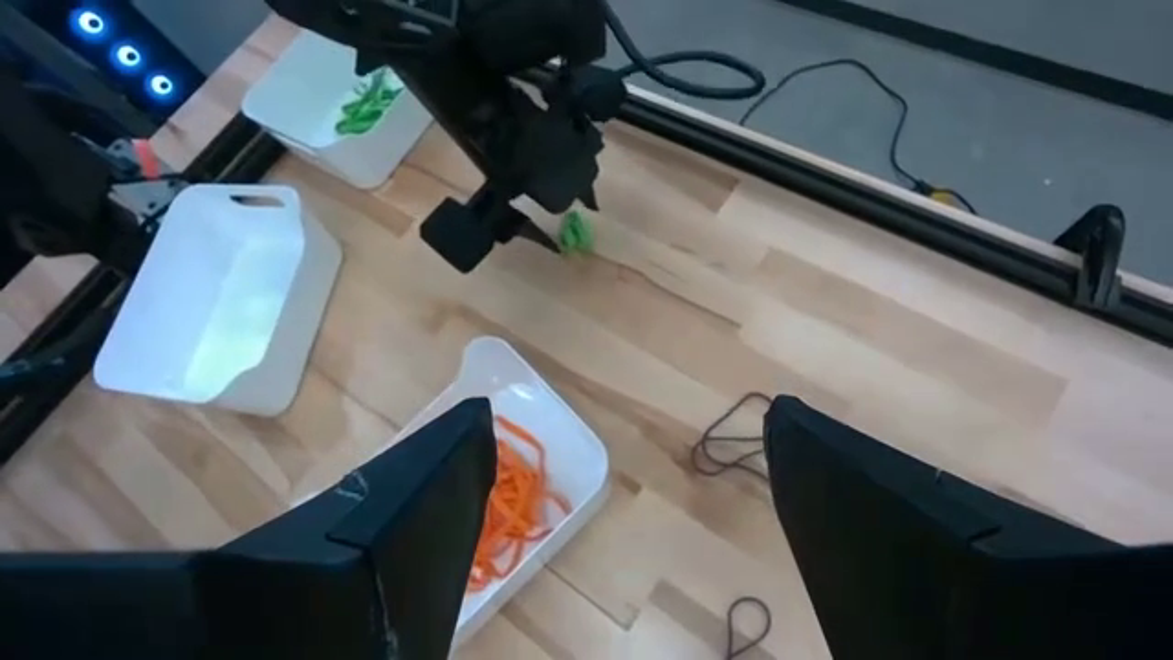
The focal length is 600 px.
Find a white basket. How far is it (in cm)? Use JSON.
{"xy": [209, 340], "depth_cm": 56.8}
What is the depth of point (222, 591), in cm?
3.6
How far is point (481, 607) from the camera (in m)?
0.380
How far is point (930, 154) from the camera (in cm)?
140.8
